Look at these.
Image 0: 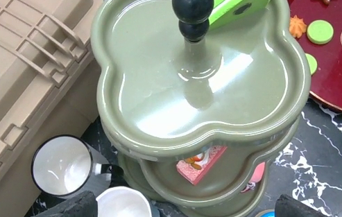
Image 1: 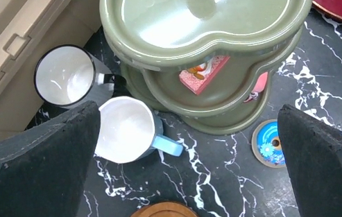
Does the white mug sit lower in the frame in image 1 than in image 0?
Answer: no
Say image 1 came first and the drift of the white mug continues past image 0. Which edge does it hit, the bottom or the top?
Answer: the bottom
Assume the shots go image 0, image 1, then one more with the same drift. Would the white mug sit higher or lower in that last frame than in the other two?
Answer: higher
